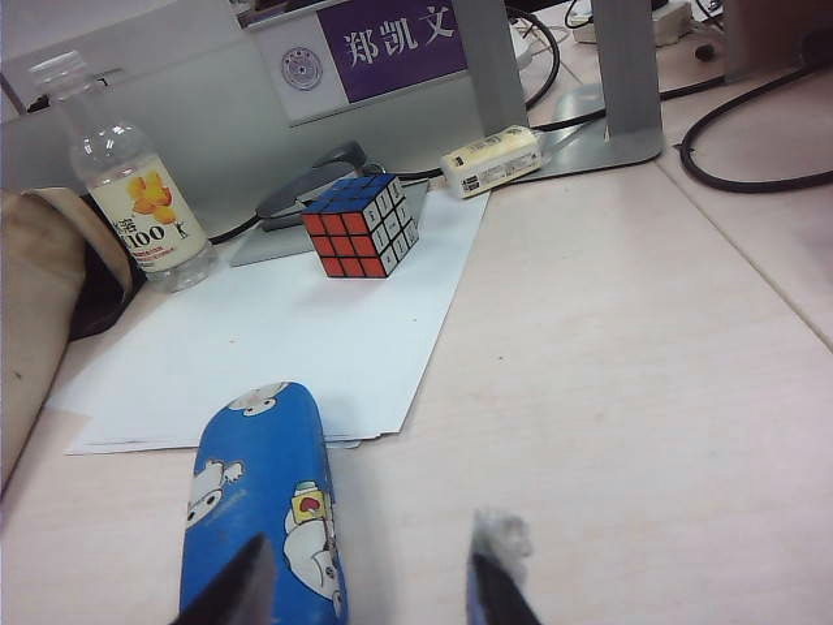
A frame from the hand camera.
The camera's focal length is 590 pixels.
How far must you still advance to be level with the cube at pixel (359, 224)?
32.6 cm
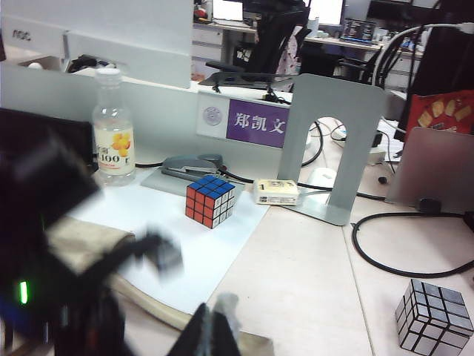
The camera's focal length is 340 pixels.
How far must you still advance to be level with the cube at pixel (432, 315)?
17.1 cm
